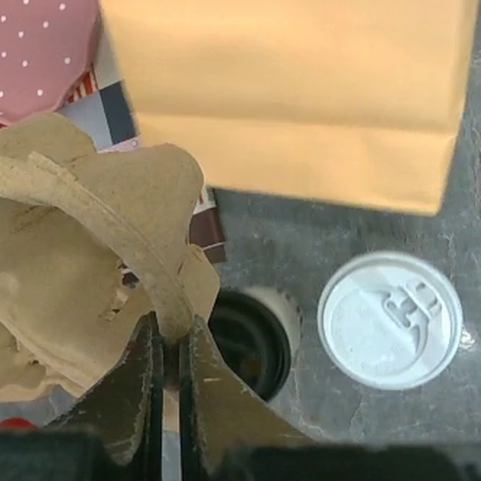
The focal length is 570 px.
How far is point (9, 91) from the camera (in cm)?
58.3
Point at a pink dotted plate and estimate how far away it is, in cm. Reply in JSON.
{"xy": [20, 23], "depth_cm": 57.1}
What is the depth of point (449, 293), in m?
0.34
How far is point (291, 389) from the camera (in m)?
0.50
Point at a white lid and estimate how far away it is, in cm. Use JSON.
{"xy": [390, 312], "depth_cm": 35.7}
